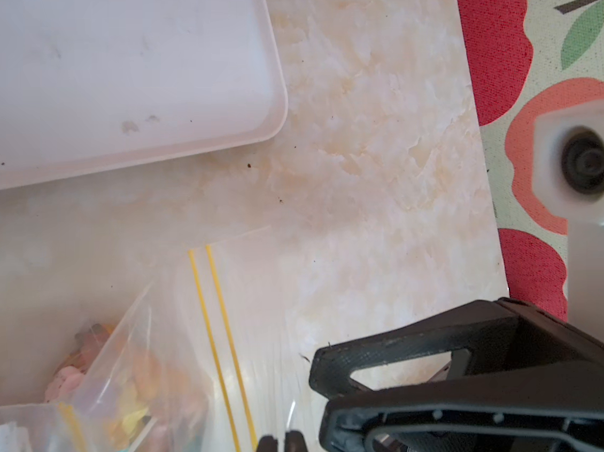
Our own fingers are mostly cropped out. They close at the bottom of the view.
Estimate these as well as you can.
[request] How far should you strafe to line up with the white tray at pixel (31,58)?
Options: left: 13.8 cm | right: 13.8 cm
[reply] left: 13.8 cm
[request] What is the forward (approach-axis) distance from the jaw tips to the white tray at pixel (31,58)?
Options: 68.4 cm | 16.7 cm | 33.8 cm
[reply] 16.7 cm
